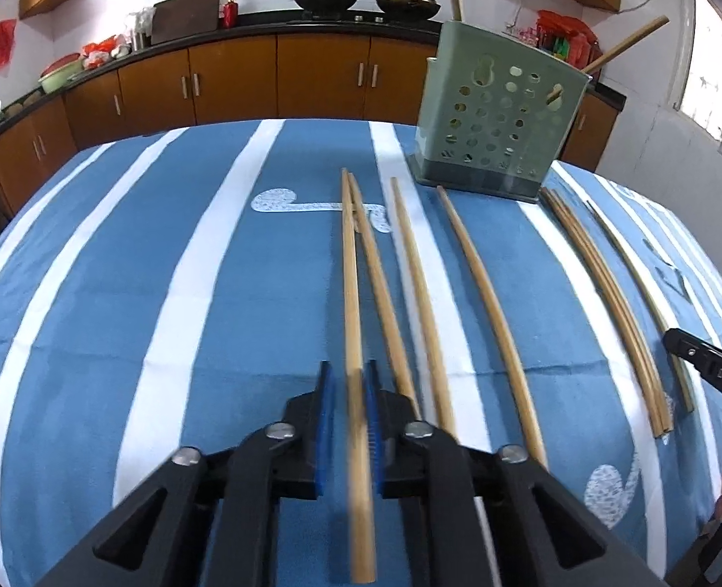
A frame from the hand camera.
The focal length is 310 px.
Question: Need the camera-distance difference: the spot at pixel (x=585, y=142) minus the spot at pixel (x=541, y=164). Answer in cm. No need to be exact. Answer in a sentence.
Answer: Subtracting the depth of the spot at pixel (x=541, y=164) from that of the spot at pixel (x=585, y=142) gives 107 cm.

Question: depth of the spot at pixel (x=206, y=217)
Answer in cm. No need to be exact. Answer in a sentence.
Answer: The depth of the spot at pixel (x=206, y=217) is 19 cm.

Question: The spot at pixel (x=102, y=229) — depth? Answer in cm. No need to be exact. Answer in a sentence.
Answer: The z-distance from the camera to the spot at pixel (x=102, y=229) is 18 cm.

Question: Give me the depth of the spot at pixel (x=394, y=505). Answer in cm. No need to be exact. Answer in a sentence.
Answer: Seen from the camera, the spot at pixel (x=394, y=505) lies at a depth of 10 cm.

Question: Has the spot at pixel (x=466, y=157) got more than 9 cm of space between it and the camera? (yes/no)
Answer: yes

